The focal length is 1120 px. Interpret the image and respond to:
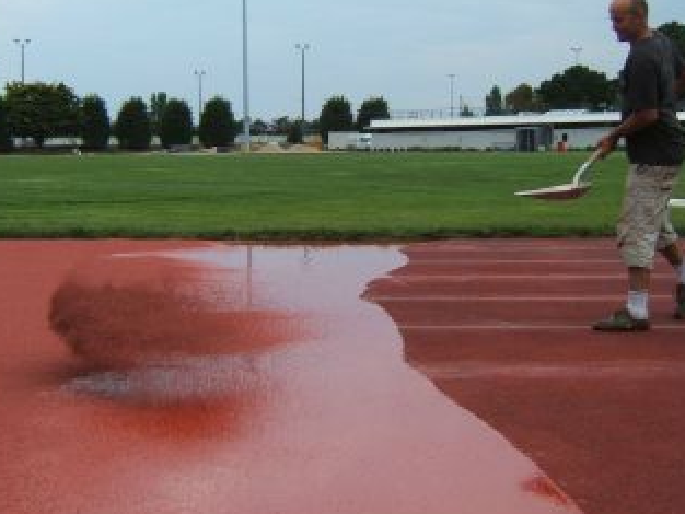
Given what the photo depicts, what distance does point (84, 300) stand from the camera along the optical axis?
8.44 meters

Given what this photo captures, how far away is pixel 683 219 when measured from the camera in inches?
556

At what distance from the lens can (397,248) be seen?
39.3 feet

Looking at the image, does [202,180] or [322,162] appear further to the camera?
[322,162]

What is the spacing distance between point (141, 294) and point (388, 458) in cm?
467

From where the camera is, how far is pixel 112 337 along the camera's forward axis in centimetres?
696

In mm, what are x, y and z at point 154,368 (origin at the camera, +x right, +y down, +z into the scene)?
(-1024, 607, 6101)

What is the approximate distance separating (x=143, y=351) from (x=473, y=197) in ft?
48.4

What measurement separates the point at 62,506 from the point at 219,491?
1.81ft

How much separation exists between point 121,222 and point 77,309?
7.16m

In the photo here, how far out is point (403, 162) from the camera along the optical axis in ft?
159

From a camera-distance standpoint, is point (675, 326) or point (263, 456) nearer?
point (263, 456)

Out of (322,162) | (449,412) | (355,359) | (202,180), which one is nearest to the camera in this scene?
(449,412)

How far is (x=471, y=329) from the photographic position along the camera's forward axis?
722 cm

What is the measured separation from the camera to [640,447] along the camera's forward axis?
15.0 feet

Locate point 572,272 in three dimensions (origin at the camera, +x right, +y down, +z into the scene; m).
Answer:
(2.04, 0.14, 9.90)

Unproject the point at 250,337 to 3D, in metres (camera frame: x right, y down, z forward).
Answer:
(-0.57, 0.50, 6.93)

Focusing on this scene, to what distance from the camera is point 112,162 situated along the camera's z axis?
163 ft

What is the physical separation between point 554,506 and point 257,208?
1430 cm

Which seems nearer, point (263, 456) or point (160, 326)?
point (263, 456)

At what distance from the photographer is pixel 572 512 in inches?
151

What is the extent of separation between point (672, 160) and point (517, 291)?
2.09 m

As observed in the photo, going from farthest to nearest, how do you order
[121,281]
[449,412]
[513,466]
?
[121,281] → [449,412] → [513,466]
